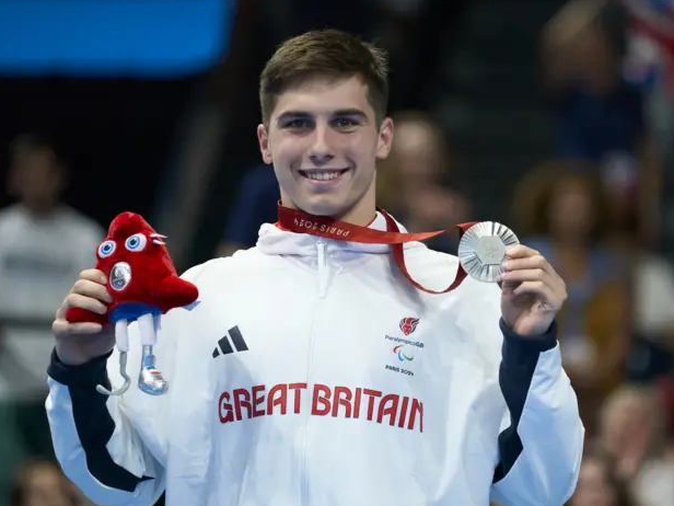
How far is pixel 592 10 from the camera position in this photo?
52.4ft

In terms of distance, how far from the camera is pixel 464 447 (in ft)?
21.8

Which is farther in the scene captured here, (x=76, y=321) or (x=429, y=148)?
(x=429, y=148)

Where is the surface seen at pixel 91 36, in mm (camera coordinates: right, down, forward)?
(-1572, -1383, 18141)

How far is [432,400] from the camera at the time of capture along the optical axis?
22.0ft

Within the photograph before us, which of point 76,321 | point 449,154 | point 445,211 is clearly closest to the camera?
point 76,321

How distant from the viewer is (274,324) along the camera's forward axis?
6750 millimetres

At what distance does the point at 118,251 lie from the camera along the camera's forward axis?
21.0ft

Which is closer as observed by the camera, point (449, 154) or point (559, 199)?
point (559, 199)

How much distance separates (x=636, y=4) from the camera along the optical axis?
1725cm

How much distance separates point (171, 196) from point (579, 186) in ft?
17.8

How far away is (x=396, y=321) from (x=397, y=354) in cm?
12

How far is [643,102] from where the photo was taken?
16078 millimetres

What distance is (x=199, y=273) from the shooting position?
704 cm

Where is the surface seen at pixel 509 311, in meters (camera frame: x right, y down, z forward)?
(0.39, 0.13, 6.40)

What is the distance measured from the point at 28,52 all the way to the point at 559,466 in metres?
12.0

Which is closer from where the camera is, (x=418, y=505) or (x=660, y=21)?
(x=418, y=505)

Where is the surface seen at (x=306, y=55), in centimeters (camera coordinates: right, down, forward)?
(-7, -47, 677)

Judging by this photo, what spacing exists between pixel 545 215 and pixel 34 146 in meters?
2.68

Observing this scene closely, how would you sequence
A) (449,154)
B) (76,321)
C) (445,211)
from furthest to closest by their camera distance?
1. (449,154)
2. (445,211)
3. (76,321)

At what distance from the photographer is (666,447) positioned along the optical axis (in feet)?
43.7

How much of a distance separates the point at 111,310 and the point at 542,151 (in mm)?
12172

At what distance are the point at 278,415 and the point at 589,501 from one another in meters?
5.12
